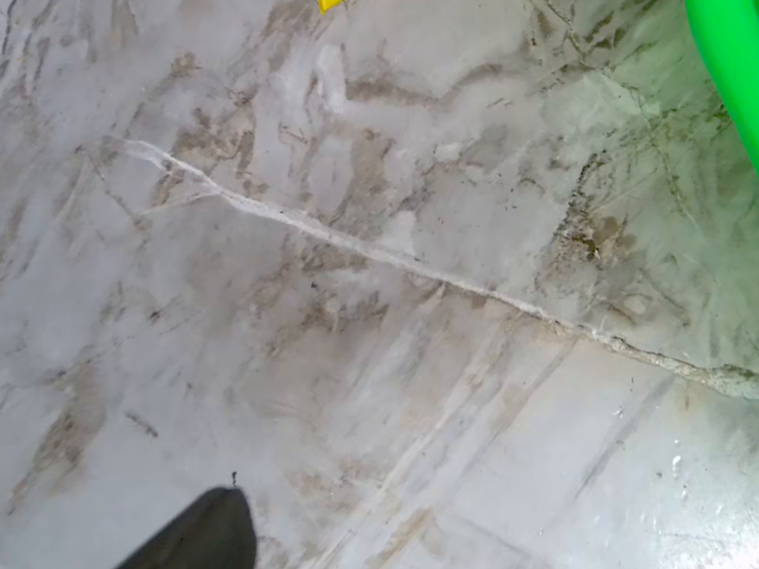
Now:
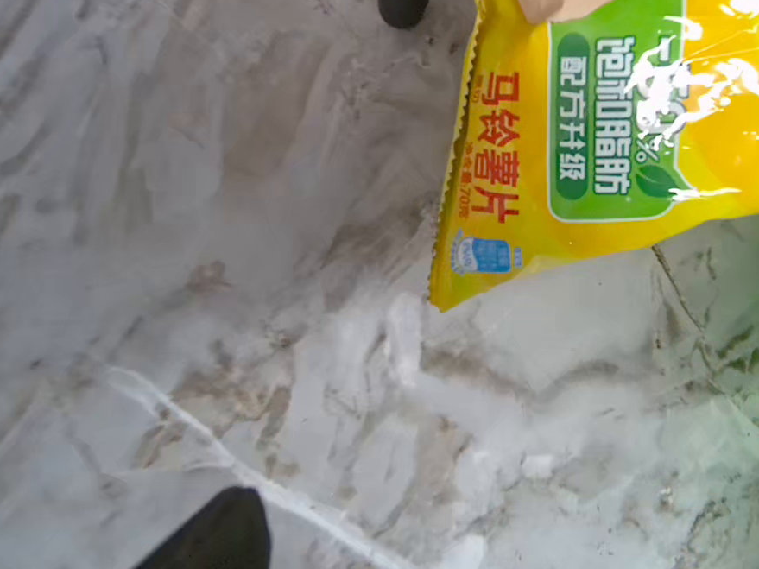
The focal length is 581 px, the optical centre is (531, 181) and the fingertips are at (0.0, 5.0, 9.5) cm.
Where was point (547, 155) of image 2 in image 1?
out of view
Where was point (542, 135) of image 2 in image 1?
out of view
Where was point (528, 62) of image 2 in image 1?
out of view
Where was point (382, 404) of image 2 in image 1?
[321, 129]
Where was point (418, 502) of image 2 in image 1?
[359, 194]
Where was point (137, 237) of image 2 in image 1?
[130, 48]
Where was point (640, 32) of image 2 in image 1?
out of view
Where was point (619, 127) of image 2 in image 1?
out of view
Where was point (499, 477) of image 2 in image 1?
[418, 165]
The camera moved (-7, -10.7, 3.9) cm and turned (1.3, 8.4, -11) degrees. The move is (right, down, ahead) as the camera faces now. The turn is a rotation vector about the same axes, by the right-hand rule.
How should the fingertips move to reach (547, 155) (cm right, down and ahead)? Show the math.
Match in image 1: out of view, so can't triangulate
Estimated depth ≈ 14.5 cm
Right of the camera = (x - centre x) · depth / focal length = (547 - 531) · 14.5 / 581 = 0.4 cm
Down from the camera = (y - centre y) · depth / focal length = (155 - 181) · 14.5 / 581 = -0.6 cm
From the fingertips = (right, down, depth) - fingertips = (0.4, -0.6, 14.5) - (0.0, 5.0, 9.5) = (0.4, -5.6, 5.0) cm
Between the fingers? no
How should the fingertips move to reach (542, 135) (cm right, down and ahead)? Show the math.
Match in image 1: out of view, so can't triangulate
Estimated depth ≈ 14.4 cm
Right of the camera = (x - centre x) · depth / focal length = (542 - 531) · 14.4 / 581 = 0.3 cm
Down from the camera = (y - centre y) · depth / focal length = (135 - 181) · 14.4 / 581 = -1.1 cm
From the fingertips = (right, down, depth) - fingertips = (0.3, -1.1, 14.4) - (0.0, 5.0, 9.5) = (0.3, -6.1, 4.9) cm
Between the fingers? no
